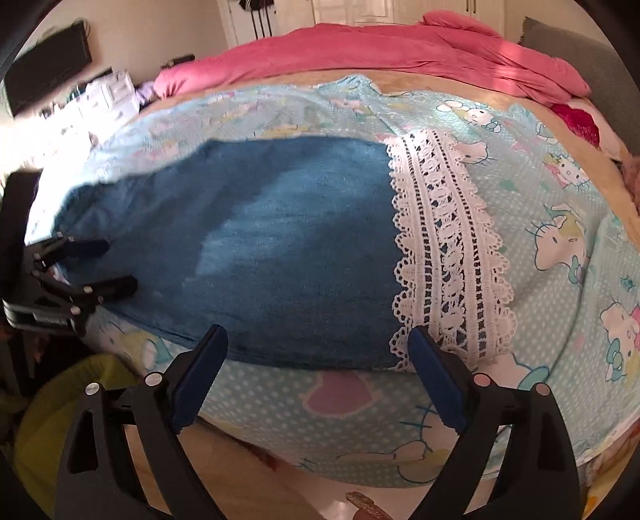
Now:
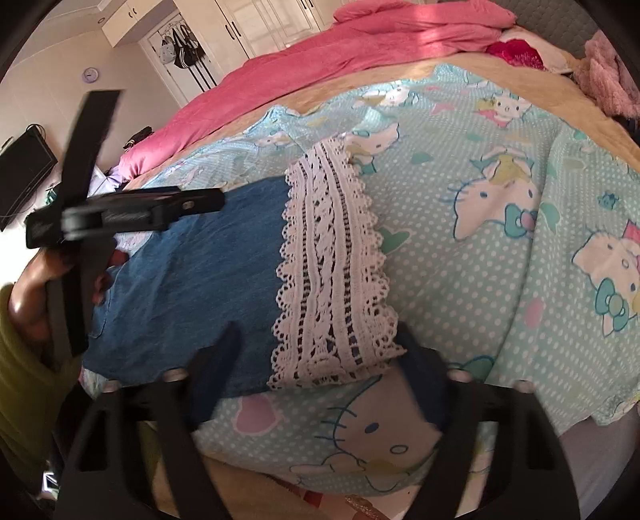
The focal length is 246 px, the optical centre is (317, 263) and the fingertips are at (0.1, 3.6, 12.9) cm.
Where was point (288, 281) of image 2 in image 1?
[409, 256]
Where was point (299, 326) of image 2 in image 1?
[425, 312]
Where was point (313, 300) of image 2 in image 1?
[437, 287]
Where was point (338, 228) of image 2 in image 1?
[462, 219]
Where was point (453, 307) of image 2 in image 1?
[534, 321]
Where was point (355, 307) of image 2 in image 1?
[487, 305]
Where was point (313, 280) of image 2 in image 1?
[434, 265]
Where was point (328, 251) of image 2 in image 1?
[454, 239]
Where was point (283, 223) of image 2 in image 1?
[393, 192]
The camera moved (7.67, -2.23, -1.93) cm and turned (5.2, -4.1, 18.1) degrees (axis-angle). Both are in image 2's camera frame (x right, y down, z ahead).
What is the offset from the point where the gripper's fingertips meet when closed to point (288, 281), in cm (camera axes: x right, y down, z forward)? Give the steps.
Same point in image 1: (409, 256)
Lens distortion: small
Corrected for the turn = (409, 256) rotated by (-5.2, 4.1, -18.1) degrees = (426, 246)
Parallax in x = 426 - 288 = 138 px
Pixels from centre = 426 - 317 = 109 px
Depth = (focal length · move right - pixels from centre · move ahead) / parallax = (246 · 7.67 - 109 · (-1.93)) / 138 = (1886.82 - (-210.37)) / 138 = 2097.19 / 138 = 15.2 cm
Right of the camera = (x - centre x) · depth / focal length = (288 - 317) · 15.2 / 246 = -1.8 cm
Down from the camera = (y - centre y) · depth / focal length = (281 - 263) · 15.2 / 246 = 1.1 cm
Offset = (right, down, depth) - fingertips = (-1.8, 1.1, 15.2) - (0.1, 3.6, 12.9) = (-1.9, -2.5, 2.3) cm
Between the fingers? no
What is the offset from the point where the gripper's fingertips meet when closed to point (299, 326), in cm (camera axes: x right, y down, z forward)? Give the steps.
Same point in image 1: (425, 312)
Lens distortion: small
Corrected for the turn = (425, 312) rotated by (-5.2, 4.1, -18.1) degrees = (463, 296)
Parallax in x = 463 - 299 = 164 px
Pixels from centre = 463 - 317 = 146 px
Depth = (focal length · move right - pixels from centre · move ahead) / parallax = (246 · 7.67 - 146 · (-1.93)) / 164 = (1886.82 - (-281.78)) / 164 = 2168.6 / 164 = 13.2 cm
Right of the camera = (x - centre x) · depth / focal length = (299 - 317) · 13.2 / 246 = -1.0 cm
Down from the camera = (y - centre y) · depth / focal length = (326 - 263) · 13.2 / 246 = 3.4 cm
Offset = (right, down, depth) - fingertips = (-1.0, 3.4, 13.2) - (0.1, 3.6, 12.9) = (-1.1, -0.2, 0.3) cm
Between the fingers? yes
